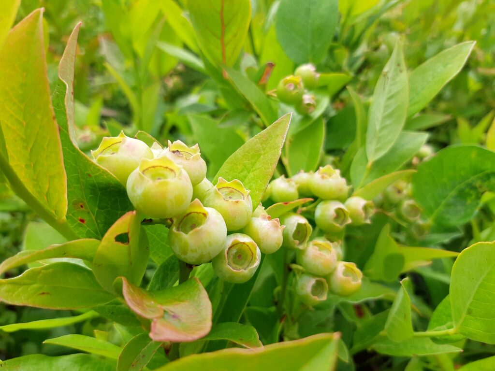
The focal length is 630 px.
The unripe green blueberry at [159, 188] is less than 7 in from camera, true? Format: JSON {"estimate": true}
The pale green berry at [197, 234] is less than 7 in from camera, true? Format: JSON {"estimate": true}
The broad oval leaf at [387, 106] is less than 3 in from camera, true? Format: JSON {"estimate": false}
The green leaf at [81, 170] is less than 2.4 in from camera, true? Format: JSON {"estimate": false}
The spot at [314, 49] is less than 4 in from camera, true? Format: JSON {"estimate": false}
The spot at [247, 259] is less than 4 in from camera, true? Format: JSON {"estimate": false}
